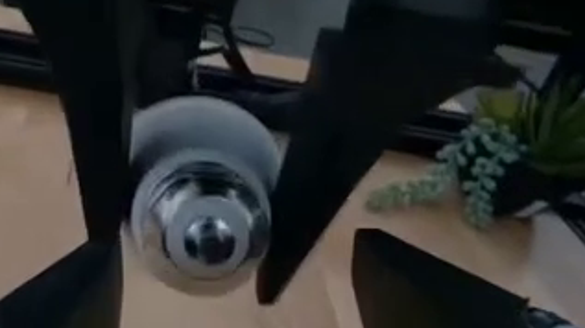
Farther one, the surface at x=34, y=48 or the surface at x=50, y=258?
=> The surface at x=34, y=48
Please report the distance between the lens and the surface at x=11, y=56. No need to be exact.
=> 484 millimeters
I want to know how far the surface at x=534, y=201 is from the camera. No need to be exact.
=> 514 millimeters
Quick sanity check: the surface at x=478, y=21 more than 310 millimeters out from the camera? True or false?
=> False
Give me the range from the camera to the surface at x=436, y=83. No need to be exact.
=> 133 millimeters
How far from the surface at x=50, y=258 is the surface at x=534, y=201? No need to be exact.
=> 376 millimeters
